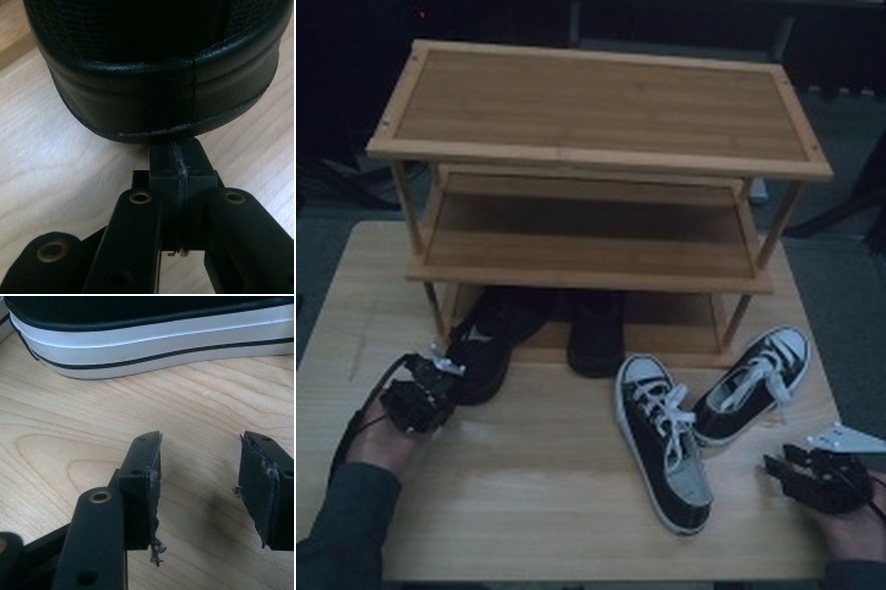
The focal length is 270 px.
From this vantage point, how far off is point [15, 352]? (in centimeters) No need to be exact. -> 15
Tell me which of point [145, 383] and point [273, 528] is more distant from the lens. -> point [145, 383]
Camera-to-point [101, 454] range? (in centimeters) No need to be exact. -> 12
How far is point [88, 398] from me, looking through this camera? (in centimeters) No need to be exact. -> 14
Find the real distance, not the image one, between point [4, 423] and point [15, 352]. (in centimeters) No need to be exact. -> 5
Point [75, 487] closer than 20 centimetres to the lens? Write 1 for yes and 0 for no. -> 1
